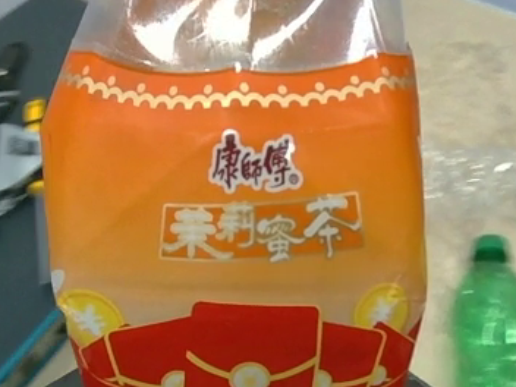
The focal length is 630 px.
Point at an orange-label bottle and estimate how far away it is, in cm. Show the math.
Pixel: (235, 172)
Edge pixels: (52, 255), (422, 237)
Size in the image = sqrt((422 - 52)^2 + (255 - 237)^2) = 370 px
Real size: about 4.5 cm
Depth = focal length * real size / size in the image = 630 * 4.5 / 370 = 7.7 cm
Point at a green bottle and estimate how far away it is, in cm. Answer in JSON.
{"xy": [502, 384], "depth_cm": 43.7}
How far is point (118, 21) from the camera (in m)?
0.080
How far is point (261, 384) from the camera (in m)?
0.078
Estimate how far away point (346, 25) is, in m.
0.078
